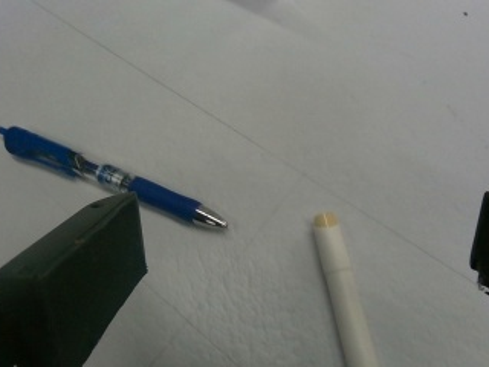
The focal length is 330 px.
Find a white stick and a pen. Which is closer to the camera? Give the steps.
White stick: pixel (333, 256), depth ≈ 15.8 cm
Pen: pixel (28, 146), depth ≈ 18.4 cm
Depths: 15.8 < 18.4
Closer: white stick
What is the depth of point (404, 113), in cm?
19.7
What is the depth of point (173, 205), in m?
0.167
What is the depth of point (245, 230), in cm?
17.1
